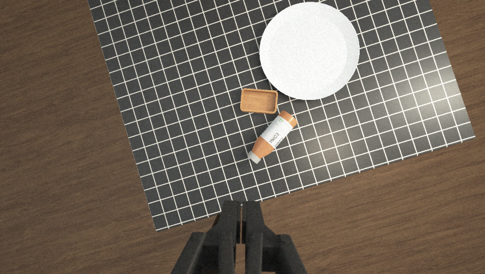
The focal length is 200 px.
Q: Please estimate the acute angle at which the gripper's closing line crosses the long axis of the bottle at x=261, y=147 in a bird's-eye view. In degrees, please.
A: 50
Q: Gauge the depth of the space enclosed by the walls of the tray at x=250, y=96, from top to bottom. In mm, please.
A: 13
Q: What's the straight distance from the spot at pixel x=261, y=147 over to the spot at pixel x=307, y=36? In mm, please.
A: 275
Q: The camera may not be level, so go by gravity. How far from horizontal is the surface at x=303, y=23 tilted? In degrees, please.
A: 0
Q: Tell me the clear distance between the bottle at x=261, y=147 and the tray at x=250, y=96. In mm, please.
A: 9
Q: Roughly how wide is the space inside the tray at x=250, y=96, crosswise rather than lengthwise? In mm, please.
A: 44
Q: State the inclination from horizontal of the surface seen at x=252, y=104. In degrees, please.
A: 0
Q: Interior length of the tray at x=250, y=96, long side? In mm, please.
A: 74
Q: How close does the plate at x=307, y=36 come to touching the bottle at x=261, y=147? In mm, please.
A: 36
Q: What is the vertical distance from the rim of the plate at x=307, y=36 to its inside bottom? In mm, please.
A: 12
